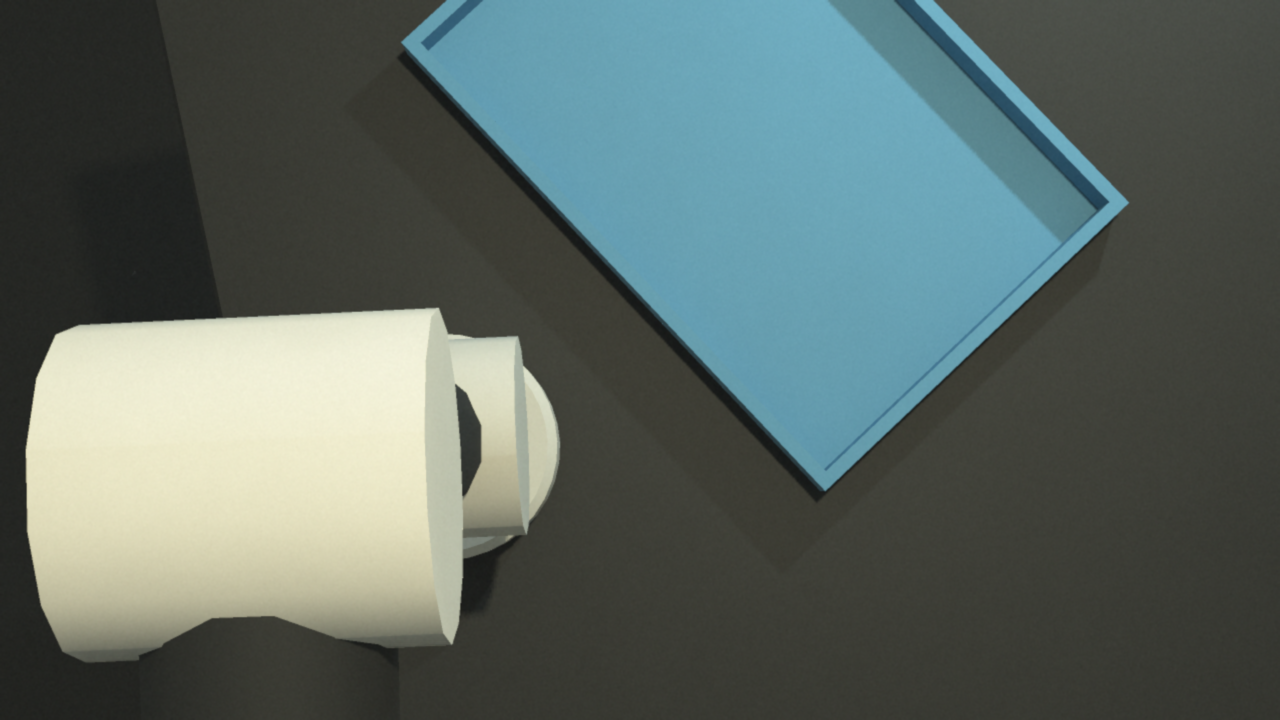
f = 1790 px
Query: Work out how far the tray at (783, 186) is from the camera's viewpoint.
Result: about 82.6 cm
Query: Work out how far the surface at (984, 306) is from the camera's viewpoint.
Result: about 82.2 cm
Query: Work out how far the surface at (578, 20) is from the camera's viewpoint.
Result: about 83.1 cm
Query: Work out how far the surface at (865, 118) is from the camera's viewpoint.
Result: about 82.8 cm
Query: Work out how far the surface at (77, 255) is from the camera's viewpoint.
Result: about 173.2 cm
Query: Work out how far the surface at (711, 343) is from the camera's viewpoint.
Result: about 82.0 cm
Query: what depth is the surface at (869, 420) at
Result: about 81.8 cm
